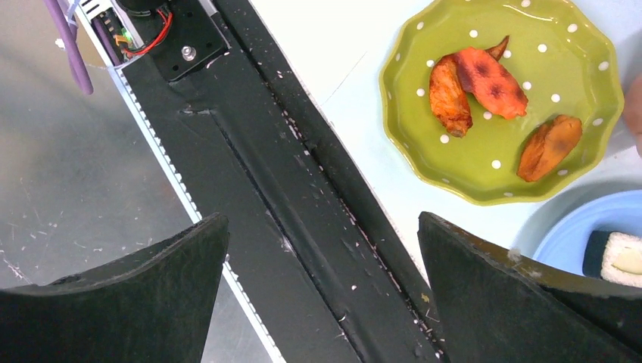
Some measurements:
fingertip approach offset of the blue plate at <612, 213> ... 2.7 in
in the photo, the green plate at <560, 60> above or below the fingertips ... above
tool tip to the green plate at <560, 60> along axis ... 7.1 in
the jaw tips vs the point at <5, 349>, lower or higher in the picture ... higher
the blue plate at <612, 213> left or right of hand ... right
